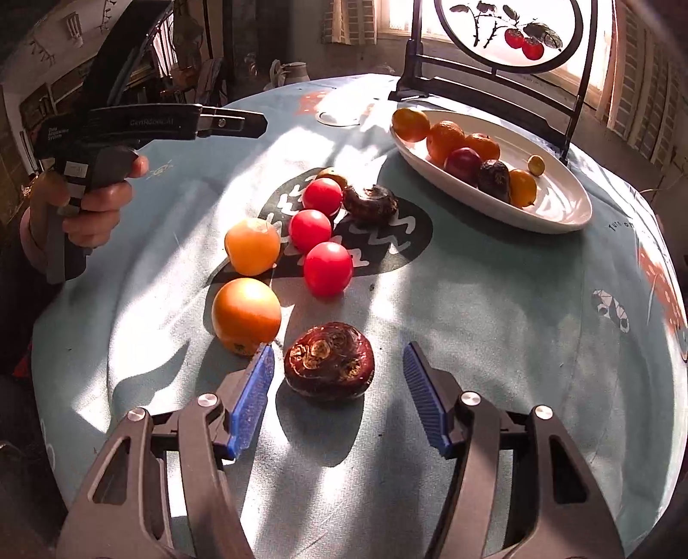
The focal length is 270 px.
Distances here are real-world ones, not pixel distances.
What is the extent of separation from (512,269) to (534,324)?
4.8 centimetres

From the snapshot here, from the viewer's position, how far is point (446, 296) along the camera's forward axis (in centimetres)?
15.7

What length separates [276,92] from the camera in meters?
0.443

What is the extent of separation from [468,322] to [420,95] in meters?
0.575

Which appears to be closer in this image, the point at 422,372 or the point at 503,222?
the point at 422,372

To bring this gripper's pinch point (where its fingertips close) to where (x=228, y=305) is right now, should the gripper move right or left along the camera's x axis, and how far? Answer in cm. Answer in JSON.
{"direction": "left", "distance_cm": 5.4}

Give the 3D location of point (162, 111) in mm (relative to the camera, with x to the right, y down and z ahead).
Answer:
(-96, -91, 96)

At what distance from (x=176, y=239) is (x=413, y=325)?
0.201m

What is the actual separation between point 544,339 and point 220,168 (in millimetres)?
347

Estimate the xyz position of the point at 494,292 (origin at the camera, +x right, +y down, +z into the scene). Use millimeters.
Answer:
(103, 8, 156)

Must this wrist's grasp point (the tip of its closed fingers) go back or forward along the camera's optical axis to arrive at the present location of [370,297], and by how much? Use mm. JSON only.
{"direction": "forward", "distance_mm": 31}

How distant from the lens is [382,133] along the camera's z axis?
310mm

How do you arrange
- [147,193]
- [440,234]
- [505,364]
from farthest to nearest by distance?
[147,193], [440,234], [505,364]

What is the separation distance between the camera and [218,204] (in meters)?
0.222

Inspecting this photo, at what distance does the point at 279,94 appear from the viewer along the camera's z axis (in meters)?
0.429

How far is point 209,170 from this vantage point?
0.869 ft

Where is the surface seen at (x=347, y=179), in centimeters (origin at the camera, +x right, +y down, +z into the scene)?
(0.6, -8.8, 21.7)

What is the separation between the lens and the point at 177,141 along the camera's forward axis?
344mm

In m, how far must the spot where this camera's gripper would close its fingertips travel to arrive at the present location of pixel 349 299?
0.039

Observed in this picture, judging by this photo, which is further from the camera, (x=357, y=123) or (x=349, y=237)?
(x=357, y=123)

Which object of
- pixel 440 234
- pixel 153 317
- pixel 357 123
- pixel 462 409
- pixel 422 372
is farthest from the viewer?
pixel 357 123

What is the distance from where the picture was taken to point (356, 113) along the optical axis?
1.193ft

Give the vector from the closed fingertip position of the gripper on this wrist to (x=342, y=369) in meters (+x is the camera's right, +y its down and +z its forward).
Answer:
(0.000, 0.002, -0.019)

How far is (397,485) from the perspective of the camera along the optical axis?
9.1 cm

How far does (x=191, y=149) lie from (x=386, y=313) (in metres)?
0.366

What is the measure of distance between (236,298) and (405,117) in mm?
232

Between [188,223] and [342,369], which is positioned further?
[188,223]
